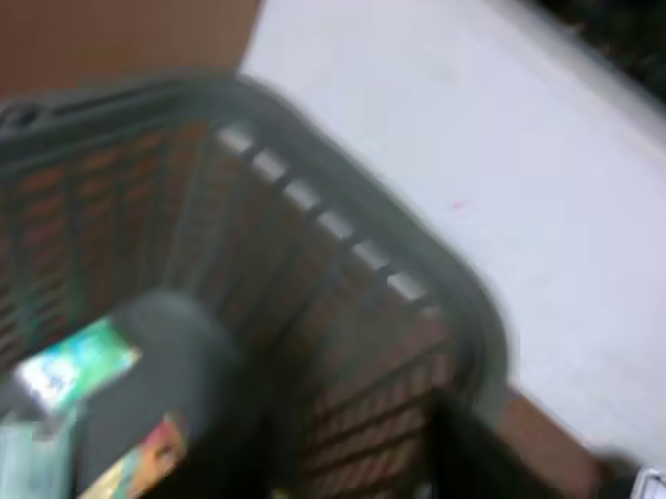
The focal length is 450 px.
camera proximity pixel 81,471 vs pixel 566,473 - Pixel 81,471
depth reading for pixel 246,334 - 46.7 centimeters
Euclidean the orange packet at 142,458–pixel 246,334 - 14.4 centimeters
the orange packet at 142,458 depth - 37.2 centimeters
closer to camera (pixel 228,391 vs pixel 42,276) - Pixel 42,276
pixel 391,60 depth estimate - 52.6 centimeters
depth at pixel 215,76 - 34.3 centimeters
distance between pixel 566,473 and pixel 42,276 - 67.8 centimeters
